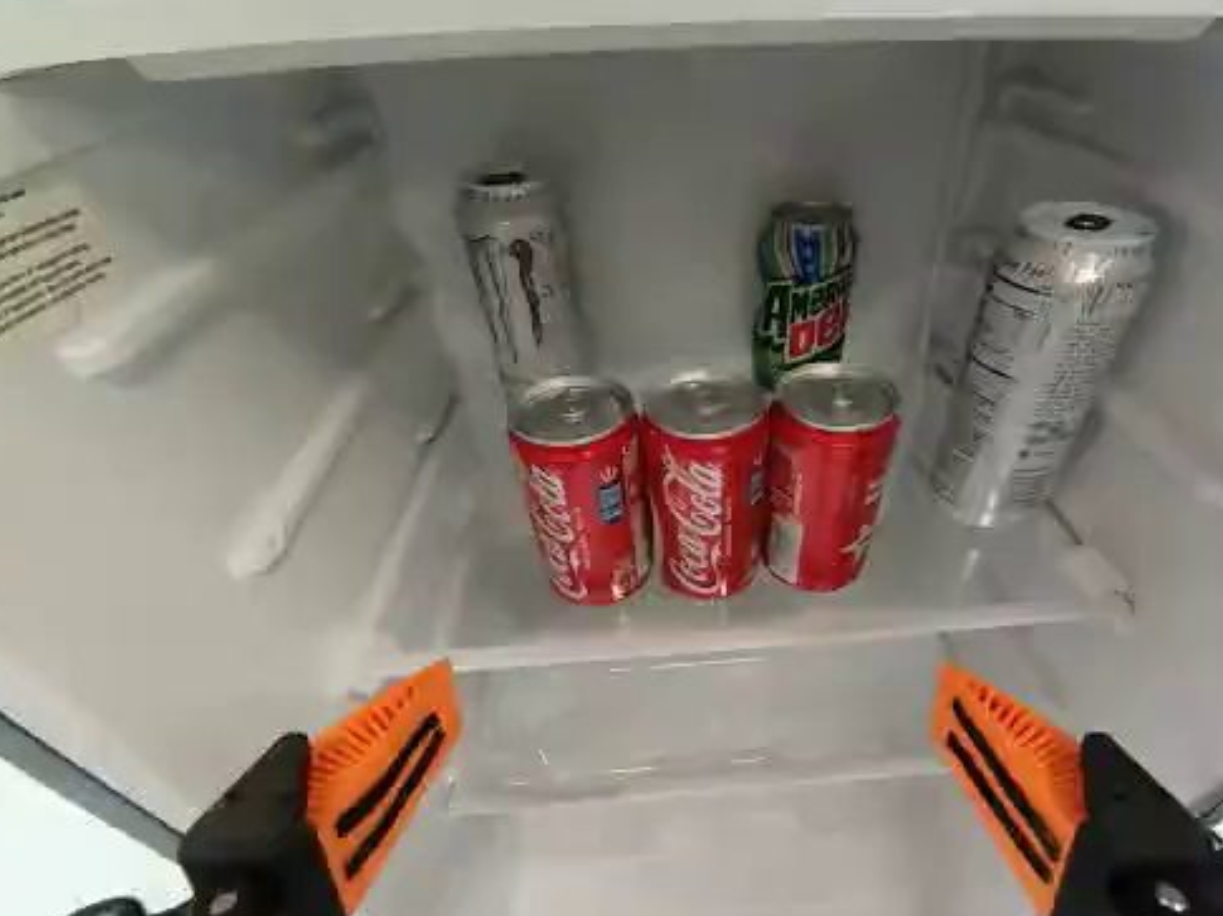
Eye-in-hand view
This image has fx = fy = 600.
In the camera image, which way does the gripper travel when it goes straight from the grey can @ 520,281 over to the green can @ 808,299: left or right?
right

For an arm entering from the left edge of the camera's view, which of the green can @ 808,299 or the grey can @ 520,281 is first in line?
the grey can

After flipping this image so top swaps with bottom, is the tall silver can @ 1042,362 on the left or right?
right

